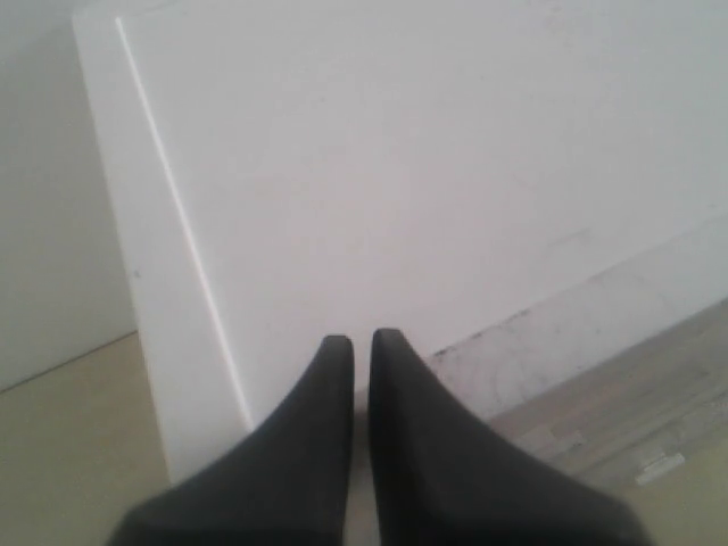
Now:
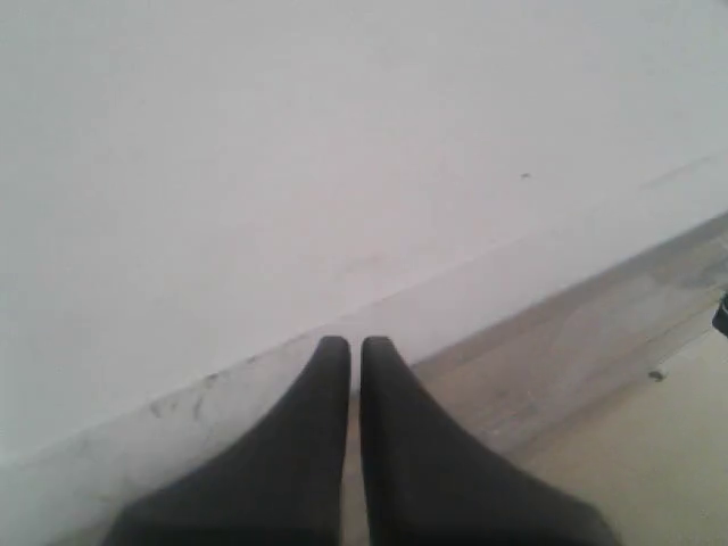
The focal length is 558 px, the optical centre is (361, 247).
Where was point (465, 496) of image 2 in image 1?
on the gripper
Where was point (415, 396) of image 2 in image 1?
on the gripper
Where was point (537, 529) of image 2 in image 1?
on the gripper
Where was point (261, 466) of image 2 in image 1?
on the gripper
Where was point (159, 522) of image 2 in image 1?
on the gripper
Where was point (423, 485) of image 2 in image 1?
on the gripper
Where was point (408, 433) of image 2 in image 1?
on the gripper
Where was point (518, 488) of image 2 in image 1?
on the gripper
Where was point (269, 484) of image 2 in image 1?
on the gripper
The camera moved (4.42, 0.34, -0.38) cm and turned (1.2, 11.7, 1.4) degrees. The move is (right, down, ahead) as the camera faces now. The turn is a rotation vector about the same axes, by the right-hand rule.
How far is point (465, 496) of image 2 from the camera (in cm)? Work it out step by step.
In image 1: it moves with the camera, so can't triangulate
Depth by eye ≈ 6.3 cm
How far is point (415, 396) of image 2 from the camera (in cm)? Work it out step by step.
In image 1: it moves with the camera, so can't triangulate
Depth by eye ≈ 9.0 cm
